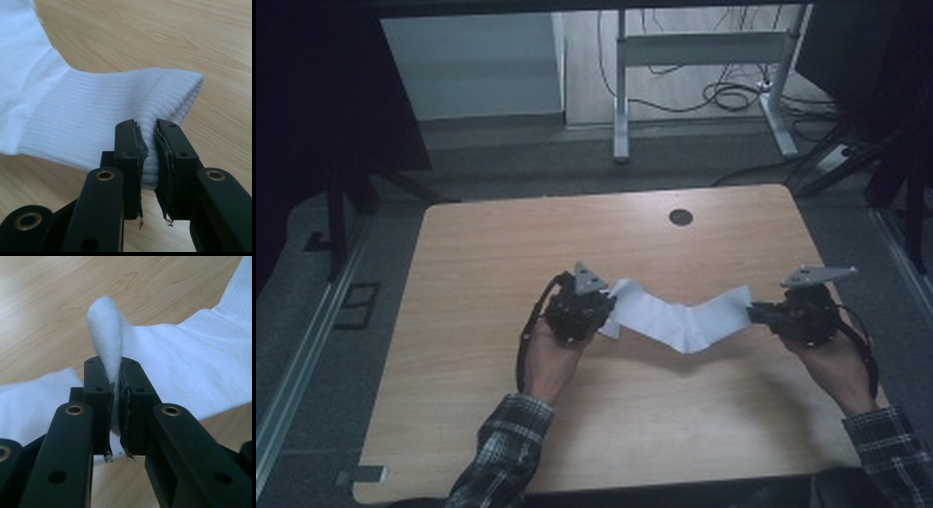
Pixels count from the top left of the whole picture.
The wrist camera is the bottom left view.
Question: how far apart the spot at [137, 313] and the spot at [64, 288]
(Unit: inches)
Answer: 3.8 inches

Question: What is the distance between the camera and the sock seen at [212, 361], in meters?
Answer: 0.167 meters

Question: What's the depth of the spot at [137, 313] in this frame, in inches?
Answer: 10.3 inches

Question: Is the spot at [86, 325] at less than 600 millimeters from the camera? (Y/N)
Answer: Y

